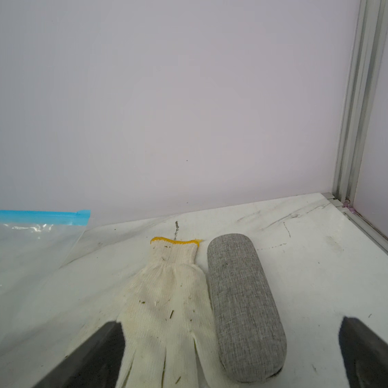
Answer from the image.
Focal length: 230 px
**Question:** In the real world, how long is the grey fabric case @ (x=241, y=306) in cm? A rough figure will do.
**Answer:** 15 centimeters

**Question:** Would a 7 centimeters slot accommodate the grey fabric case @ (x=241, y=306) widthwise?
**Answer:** yes

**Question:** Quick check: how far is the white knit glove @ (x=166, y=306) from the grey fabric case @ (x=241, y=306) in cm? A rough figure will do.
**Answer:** 9 centimeters

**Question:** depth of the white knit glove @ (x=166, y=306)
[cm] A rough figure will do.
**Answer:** 25 centimeters

